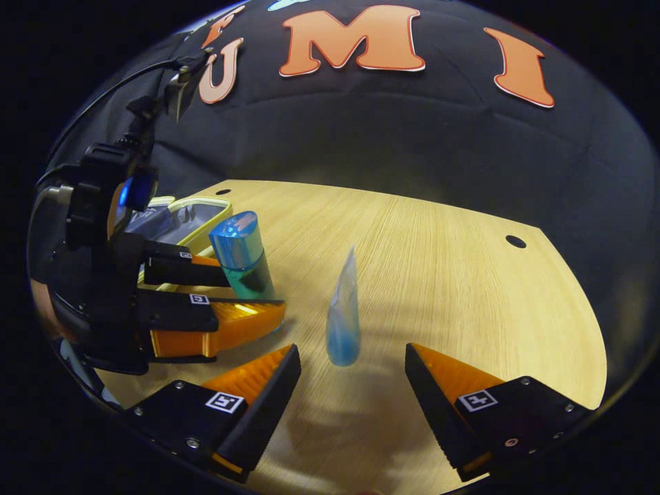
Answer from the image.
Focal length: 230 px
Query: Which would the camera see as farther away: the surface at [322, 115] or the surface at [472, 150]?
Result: The surface at [322, 115] is the farther one.
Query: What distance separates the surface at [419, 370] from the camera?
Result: It's about 0.110 meters away.
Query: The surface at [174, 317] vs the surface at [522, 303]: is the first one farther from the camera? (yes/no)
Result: No.
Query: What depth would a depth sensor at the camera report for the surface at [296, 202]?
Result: 0.549 meters or so.
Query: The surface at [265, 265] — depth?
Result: 0.193 meters from the camera.
